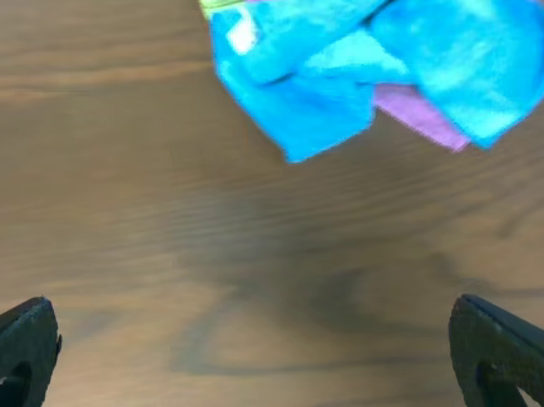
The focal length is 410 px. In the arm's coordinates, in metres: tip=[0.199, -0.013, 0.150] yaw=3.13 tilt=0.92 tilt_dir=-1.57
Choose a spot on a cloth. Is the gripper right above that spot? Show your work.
Cloth: at (480, 66)
Going straight down, the gripper lands at: (250, 370)
Gap right in the image: about 0.180 m
Gap up in the image: about 0.215 m
Image right, in the arm's axes = (cos(yaw), sin(yaw)) = (cos(3.13), sin(3.13)) = (-1.000, 0.012)
Image up, in the arm's axes = (-sin(yaw), cos(yaw)) = (-0.012, -1.000)
Move = gap right * image right + gap up * image up = 0.180 * (-1.000, 0.012) + 0.215 * (-0.012, -1.000) = (-0.183, -0.213) m
New position = tip + move = (0.199, -0.013) + (-0.183, -0.213) = (0.016, -0.226) m
Length of the move = sqrt((-0.183)^2 + (-0.213)^2) = 0.281 m
Lined up (within 0.02 m)? 0.281 >= 0.02, so no
